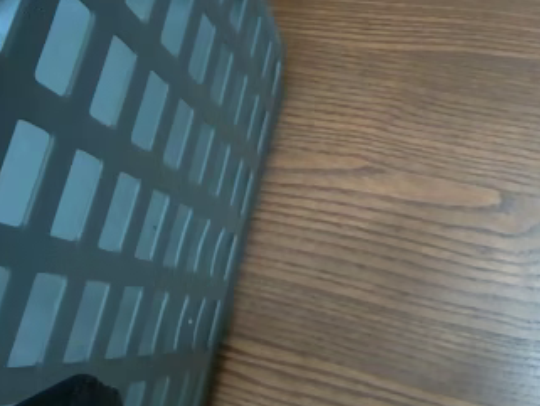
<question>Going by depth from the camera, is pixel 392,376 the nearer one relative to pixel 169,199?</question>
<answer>no</answer>
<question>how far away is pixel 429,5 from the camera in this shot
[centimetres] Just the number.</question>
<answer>35.3</answer>
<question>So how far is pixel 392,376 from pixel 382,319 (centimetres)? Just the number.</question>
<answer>3.3</answer>
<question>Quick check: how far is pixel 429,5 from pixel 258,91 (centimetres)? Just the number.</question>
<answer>13.4</answer>
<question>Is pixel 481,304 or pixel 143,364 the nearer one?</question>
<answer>pixel 143,364</answer>
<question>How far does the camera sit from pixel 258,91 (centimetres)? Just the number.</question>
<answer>32.0</answer>
